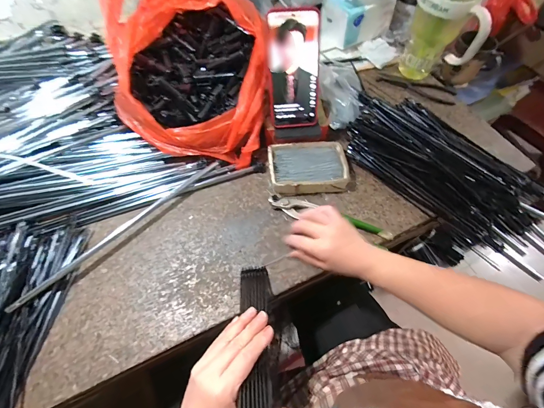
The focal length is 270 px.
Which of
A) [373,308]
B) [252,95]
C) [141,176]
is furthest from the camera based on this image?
[373,308]

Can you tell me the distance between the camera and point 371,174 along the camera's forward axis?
1.589 ft

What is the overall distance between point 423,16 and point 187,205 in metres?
0.578

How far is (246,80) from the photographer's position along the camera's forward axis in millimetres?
418

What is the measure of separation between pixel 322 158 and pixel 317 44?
0.173 m

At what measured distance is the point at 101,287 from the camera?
0.387 meters

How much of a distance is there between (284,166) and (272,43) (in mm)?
186

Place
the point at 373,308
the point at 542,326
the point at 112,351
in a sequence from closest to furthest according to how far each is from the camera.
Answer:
1. the point at 542,326
2. the point at 112,351
3. the point at 373,308

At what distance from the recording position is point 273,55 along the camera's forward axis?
39.8cm

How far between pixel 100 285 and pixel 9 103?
1.104 ft

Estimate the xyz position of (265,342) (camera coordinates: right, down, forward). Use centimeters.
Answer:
(-0.7, 15.1, 29.1)

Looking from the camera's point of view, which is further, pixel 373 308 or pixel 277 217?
pixel 373 308

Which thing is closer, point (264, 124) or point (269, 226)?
point (269, 226)

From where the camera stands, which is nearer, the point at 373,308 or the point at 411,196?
the point at 411,196

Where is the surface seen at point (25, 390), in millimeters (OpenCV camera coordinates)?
(-295, 224, 330)

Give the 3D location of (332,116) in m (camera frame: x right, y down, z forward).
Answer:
(0.110, -0.158, 0.479)

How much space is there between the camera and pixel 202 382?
0.258 m

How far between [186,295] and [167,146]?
0.814 feet

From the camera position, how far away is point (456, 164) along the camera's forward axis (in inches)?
16.55

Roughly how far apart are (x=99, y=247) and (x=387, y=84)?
662 mm

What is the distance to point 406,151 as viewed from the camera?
455mm

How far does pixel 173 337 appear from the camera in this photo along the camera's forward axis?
0.359 m

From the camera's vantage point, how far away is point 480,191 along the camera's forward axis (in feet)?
1.356
